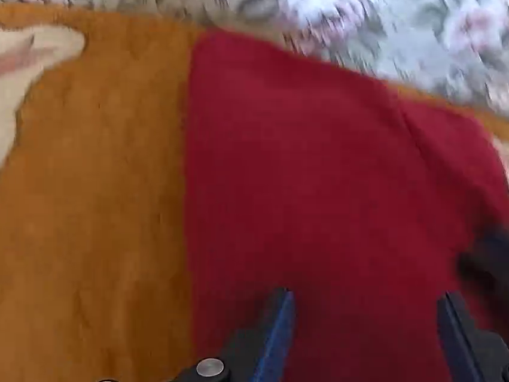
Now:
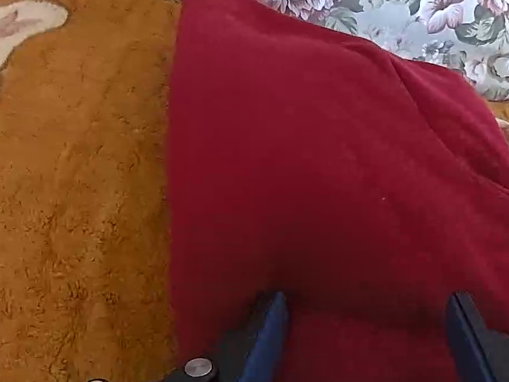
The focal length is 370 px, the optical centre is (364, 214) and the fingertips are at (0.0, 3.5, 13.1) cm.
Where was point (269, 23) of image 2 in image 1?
[288, 72]
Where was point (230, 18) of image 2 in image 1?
[244, 72]
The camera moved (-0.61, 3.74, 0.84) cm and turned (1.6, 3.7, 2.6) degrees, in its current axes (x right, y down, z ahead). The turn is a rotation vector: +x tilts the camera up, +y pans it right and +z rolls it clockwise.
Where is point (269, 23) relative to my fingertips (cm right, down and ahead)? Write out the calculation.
Same point in image 1: (288, 72)
Lens distortion: too large to triangulate
Estimated depth ≈ 19.9 cm
Right of the camera ≈ -5.8 cm
Down from the camera ≈ -11.7 cm
From the fingertips = (right, down, depth) − fingertips = (-5.8, -11.7, 19.9) − (0.0, 3.5, 13.1) = (-5.8, -15.2, 6.8) cm
Would the fingertips close on that exact spot? no
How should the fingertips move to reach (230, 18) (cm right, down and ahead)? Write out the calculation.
Same point in image 1: (244, 72)
Lens distortion: too large to triangulate
Estimated depth ≈ 18.8 cm
Right of the camera ≈ -8.0 cm
Down from the camera ≈ -11.7 cm
From the fingertips = (right, down, depth) − fingertips = (-8.0, -11.7, 18.8) − (0.0, 3.5, 13.1) = (-8.0, -15.2, 5.7) cm
Would the fingertips close on that exact spot? no
